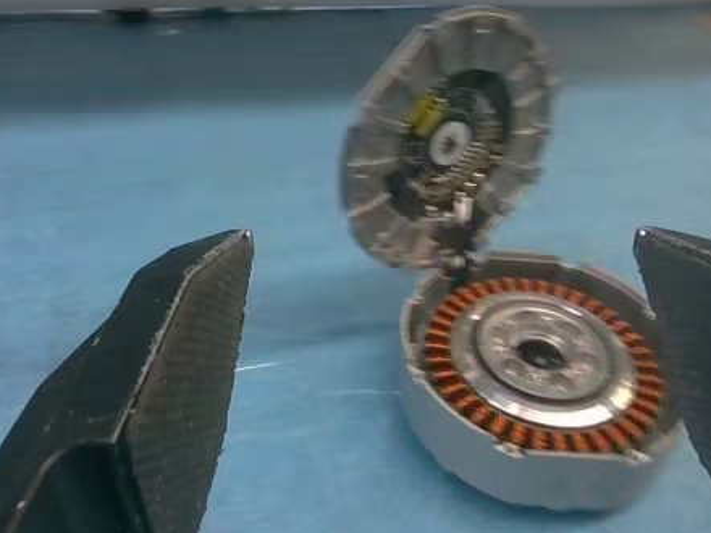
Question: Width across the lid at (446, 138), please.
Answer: 9.4 centimetres

